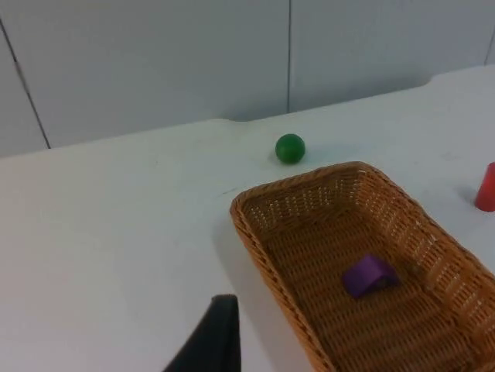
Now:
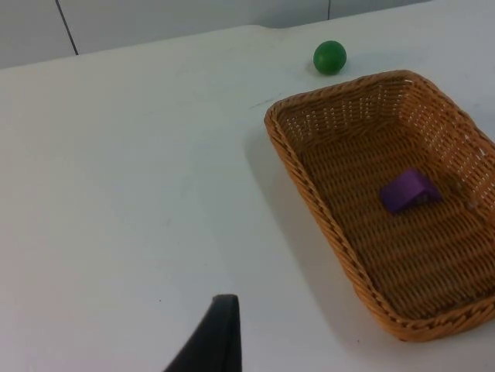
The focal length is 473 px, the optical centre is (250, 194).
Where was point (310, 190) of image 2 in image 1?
[274, 278]
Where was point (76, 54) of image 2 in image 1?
[49, 148]
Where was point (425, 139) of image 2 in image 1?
[381, 225]
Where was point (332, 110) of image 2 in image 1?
[293, 199]
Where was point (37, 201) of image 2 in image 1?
[3, 297]
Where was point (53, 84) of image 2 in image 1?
[24, 177]
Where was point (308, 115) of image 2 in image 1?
[271, 204]
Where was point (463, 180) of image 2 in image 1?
[418, 263]
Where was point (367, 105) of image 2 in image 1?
[326, 193]
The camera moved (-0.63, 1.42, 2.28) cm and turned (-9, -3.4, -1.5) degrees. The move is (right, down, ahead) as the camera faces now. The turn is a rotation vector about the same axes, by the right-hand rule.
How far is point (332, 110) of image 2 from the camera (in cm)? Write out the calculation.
In image 1: (293, 199)
Lens distortion: small
Without the rotation = (293, 199) rotated by (9, 3.4, 1.5) degrees = (323, 125)
Parallax in y = 125 - 110 = 15 px
Pixels from centre = 125 - 194 = -69 px
Depth = (focal length * move down - pixels from centre * move ahead) / parallax = (473 * 1.42 - (-69) * 2.28) / 15 = (671.66 - (-157.32)) / 15 = 828.98 / 15 = 55.3 cm
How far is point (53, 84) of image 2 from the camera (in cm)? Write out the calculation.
In image 1: (24, 177)
Lens distortion: small
Without the rotation = (24, 177) rotated by (9, 3.4, 1.5) degrees = (55, 97)
Parallax in y = 97 - 84 = 13 px
Pixels from centre = 97 - 194 = -97 px
Depth = (focal length * move down - pixels from centre * move ahead) / parallax = (473 * 1.42 - (-97) * 2.28) / 13 = (671.66 - (-221.16)) / 13 = 892.82 / 13 = 68.7 cm
